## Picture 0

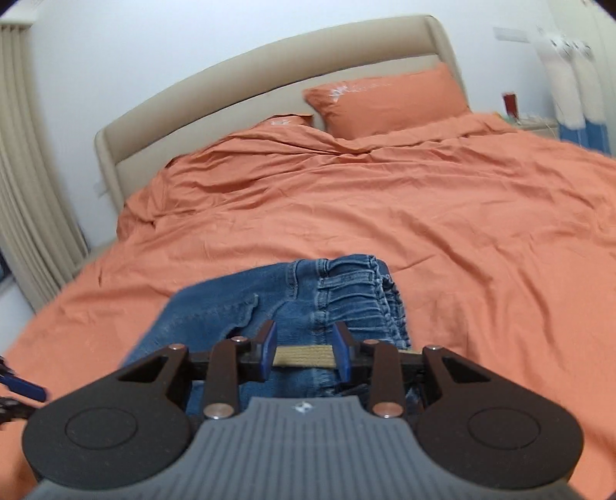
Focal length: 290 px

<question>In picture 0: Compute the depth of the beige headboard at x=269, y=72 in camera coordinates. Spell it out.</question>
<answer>one hundred thirteen centimetres</answer>
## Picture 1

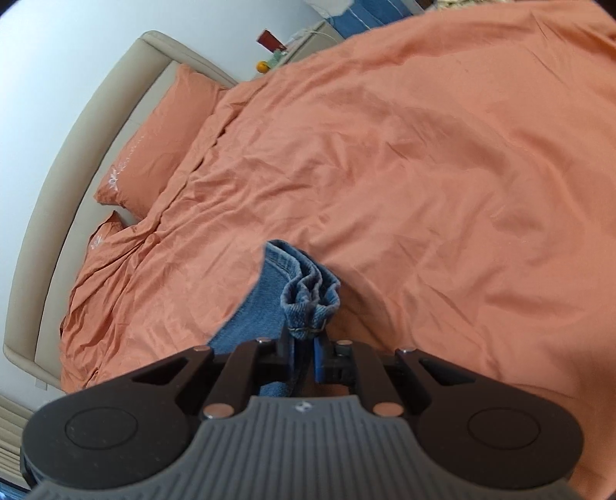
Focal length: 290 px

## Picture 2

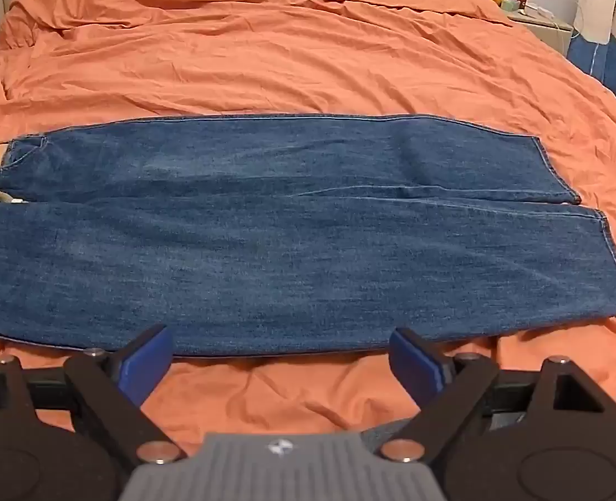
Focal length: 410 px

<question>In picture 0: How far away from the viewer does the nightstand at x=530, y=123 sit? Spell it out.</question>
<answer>ninety-eight centimetres</answer>
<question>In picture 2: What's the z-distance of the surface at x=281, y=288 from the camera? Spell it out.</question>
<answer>forty centimetres</answer>
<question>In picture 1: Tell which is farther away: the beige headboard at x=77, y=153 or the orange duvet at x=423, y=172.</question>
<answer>the beige headboard</answer>
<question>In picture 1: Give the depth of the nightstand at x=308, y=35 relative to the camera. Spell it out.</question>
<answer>one hundred two centimetres</answer>
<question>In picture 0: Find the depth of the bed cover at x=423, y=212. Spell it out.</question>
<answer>forty-three centimetres</answer>
